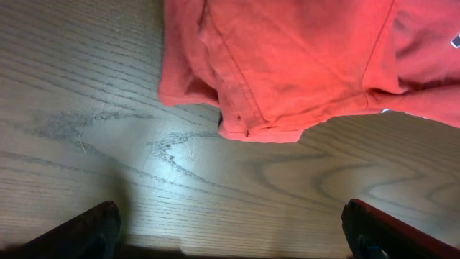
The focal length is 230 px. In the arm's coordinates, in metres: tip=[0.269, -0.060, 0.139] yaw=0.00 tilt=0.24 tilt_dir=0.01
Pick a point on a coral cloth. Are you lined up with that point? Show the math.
Coral cloth: at (296, 63)
Where the gripper would land: (195, 102)
Gap right in the picture ~ 0.082 m
Gap up in the picture ~ 0.038 m
Picture right, in the arm's axes = (cos(yaw), sin(yaw)) = (cos(0.00), sin(0.00)) = (1.000, 0.000)
Picture up, in the arm's axes = (-sin(yaw), cos(yaw)) = (0.000, 1.000)
Move = gap right * picture right + gap up * picture up = 0.082 * (1.000, 0.000) + 0.038 * (0.000, 1.000) = (0.082, 0.038) m
Target = tip + move = (0.269, -0.060) + (0.082, 0.038) = (0.351, -0.022) m
Distance to move = sqrt(0.082**2 + 0.038**2) = 0.090 m
Lined up (within 0.02 m)? 0.090 >= 0.02, so no
